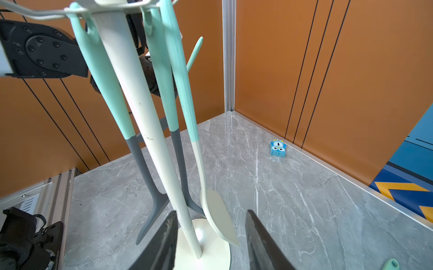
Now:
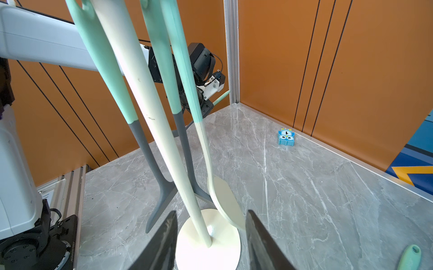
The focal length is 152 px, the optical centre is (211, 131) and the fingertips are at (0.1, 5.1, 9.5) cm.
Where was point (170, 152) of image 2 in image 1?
[166, 169]
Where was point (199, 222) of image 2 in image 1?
[190, 232]
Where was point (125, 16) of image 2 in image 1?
[131, 48]
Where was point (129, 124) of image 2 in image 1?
[126, 139]
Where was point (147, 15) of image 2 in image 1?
[150, 41]
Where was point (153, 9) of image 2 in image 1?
[157, 37]
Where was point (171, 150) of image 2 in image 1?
[167, 168]
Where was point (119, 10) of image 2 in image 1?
[125, 42]
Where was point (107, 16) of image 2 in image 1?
[113, 48]
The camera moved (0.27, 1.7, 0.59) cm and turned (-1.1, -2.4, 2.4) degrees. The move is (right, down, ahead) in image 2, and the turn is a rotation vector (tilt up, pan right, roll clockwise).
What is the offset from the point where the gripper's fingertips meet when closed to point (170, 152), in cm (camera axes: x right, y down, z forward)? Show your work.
Match in image 1: (166, 169)
Lens distortion: small
Corrected for the turn = (166, 169) rotated by (1.1, 2.4, -2.4) degrees = (175, 167)
Disparity in y = 167 - 152 = 15 px
Pixels from centre = 167 - 131 = 36 px
Depth = (focal length * move down - pixels from centre * move ahead) / disparity = (152 * 1.7 - 36 * 0.59) / 15 = (258.4 - 21.24) / 15 = 237.16 / 15 = 15.8 cm
Right of the camera ~ -4.3 cm
Down from the camera ~ 2.0 cm
From the fingertips = (right, down, depth) - fingertips = (-4.3, 2.0, 15.8) - (0.1, 5.1, 9.5) = (-4.4, -3.1, 6.3) cm
Would closing now pinch that exact spot? no
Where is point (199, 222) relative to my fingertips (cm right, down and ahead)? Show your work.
Match in image 1: (190, 232)
Lens distortion: small
Corrected for the turn = (190, 232) rotated by (1.1, 2.4, -2.4) degrees = (201, 228)
Disparity in y = 228 - 222 = 6 px, too small to triangulate
Depth ~ 25.5 cm
Right of the camera ~ -2.0 cm
Down from the camera ~ 14.3 cm
From the fingertips = (right, down, depth) - fingertips = (-2.0, 14.3, 25.5) - (0.1, 5.1, 9.5) = (-2.1, 9.2, 16.0) cm
Would closing now pinch that exact spot? no
